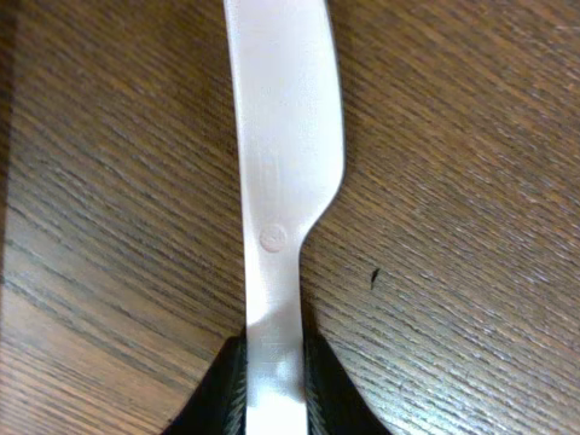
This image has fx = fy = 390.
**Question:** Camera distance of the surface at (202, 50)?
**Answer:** About 8.2 centimeters

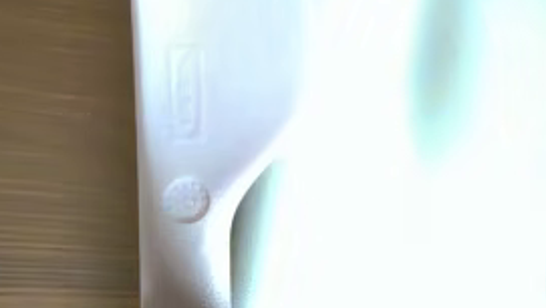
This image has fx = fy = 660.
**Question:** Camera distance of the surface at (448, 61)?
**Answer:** About 22.3 centimeters

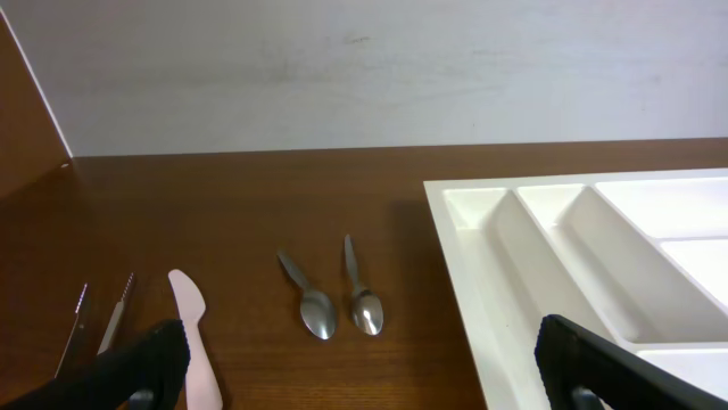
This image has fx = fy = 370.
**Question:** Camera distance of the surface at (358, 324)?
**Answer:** About 30.8 centimeters

